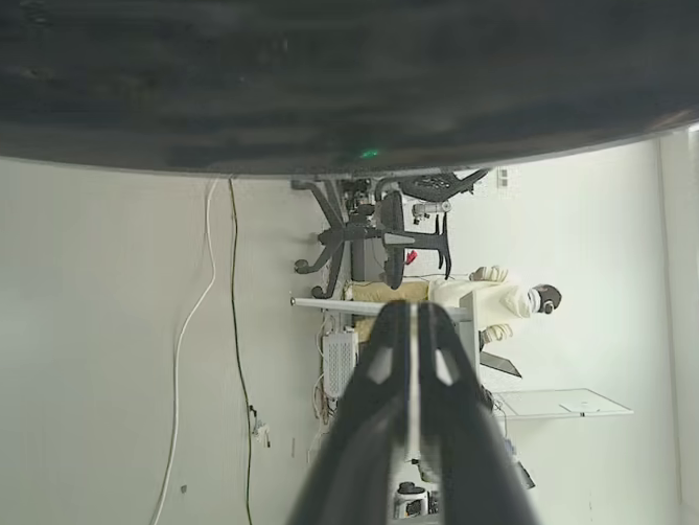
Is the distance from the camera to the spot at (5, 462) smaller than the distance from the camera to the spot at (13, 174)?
Yes.
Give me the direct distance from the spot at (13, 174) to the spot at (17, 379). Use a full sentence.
The straight-line distance between the spot at (13, 174) and the spot at (17, 379) is 309 millimetres.
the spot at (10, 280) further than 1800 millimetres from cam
No.
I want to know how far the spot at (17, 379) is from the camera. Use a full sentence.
The camera sees the spot at (17, 379) at a depth of 756 millimetres.
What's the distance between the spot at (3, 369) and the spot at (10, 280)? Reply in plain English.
Straight-line distance, the spot at (3, 369) to the spot at (10, 280): 129 millimetres.
